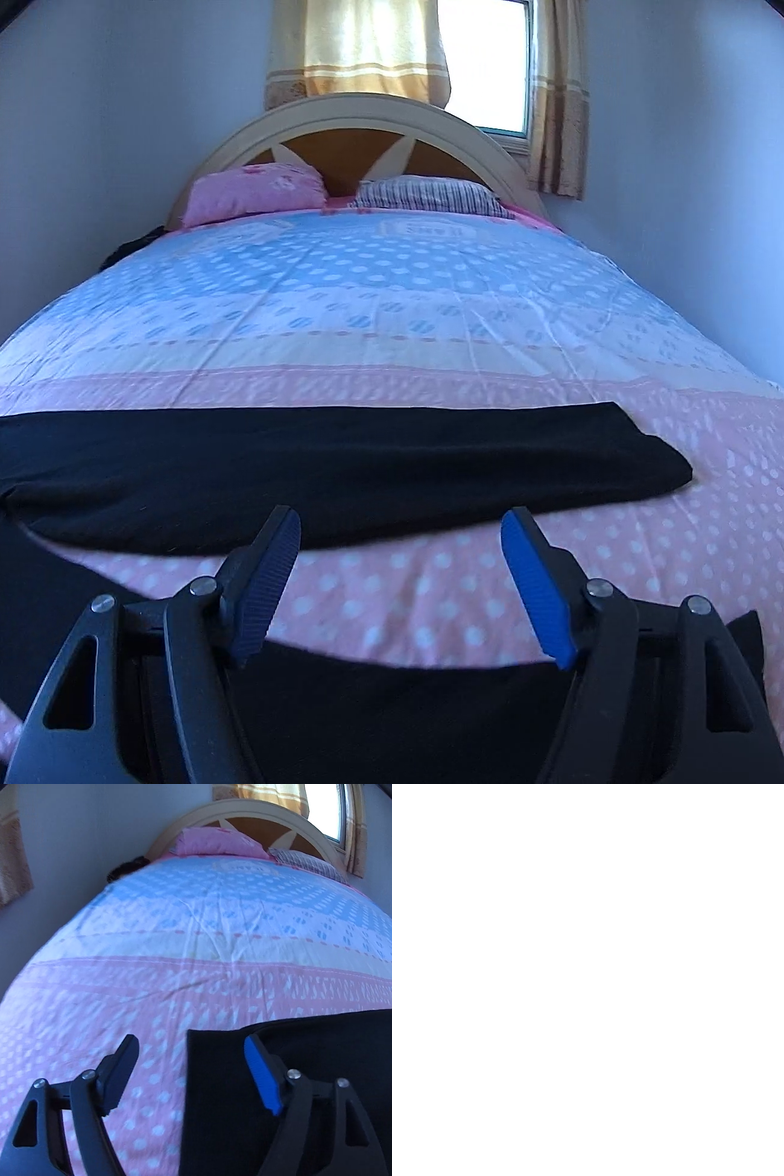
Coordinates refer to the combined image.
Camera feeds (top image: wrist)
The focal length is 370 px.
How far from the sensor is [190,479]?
0.234m

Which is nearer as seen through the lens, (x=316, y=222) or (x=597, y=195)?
(x=316, y=222)

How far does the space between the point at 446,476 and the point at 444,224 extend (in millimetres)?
979

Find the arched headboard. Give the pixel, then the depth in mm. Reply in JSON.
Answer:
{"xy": [358, 115], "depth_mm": 1344}

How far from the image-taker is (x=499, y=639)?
0.148 m

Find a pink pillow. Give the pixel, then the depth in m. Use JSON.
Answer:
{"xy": [252, 190], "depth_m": 1.193}

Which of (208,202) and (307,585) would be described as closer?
(307,585)

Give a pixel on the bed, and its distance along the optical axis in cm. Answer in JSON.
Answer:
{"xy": [394, 314], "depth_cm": 47.7}

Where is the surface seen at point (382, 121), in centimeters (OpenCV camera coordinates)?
(-5.2, -124.3, 136.2)

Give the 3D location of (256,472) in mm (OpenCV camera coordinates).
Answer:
(-95, 55, 242)

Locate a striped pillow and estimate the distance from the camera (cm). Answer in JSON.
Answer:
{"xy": [425, 193], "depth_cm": 130.7}

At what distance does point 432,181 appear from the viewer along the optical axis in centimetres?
135.5

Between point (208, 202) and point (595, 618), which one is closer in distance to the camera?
point (595, 618)

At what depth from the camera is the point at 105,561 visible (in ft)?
0.561

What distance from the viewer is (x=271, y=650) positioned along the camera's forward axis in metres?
0.140

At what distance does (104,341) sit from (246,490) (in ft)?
1.449

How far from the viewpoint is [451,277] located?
60.8cm

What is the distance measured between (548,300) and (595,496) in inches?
16.02

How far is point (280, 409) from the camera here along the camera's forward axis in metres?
0.310

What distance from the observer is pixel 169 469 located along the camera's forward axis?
24.1 centimetres

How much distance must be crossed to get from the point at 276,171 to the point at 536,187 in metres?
1.177
